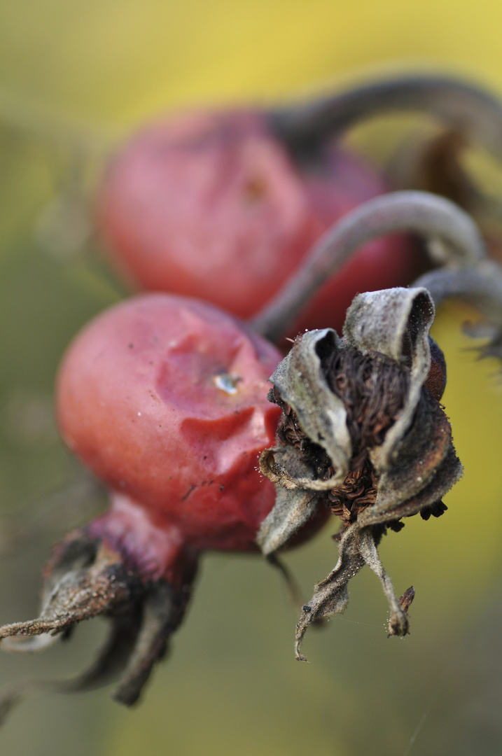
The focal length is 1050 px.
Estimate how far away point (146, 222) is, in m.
0.072
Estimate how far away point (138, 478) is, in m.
0.053
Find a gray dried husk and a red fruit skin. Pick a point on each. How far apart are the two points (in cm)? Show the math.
Gray dried husk: pixel (360, 440), depth ≈ 4.7 cm
Red fruit skin: pixel (236, 214), depth ≈ 6.9 cm
Offset across the image ≈ 1.5 cm
Depth offset = 6.9 - 4.7 = 2.2 cm
Straight-line distance = √(offset across the image² + depth offset²) = √(1.5² + 2.2²) = 2.7 cm
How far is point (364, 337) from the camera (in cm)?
4.9
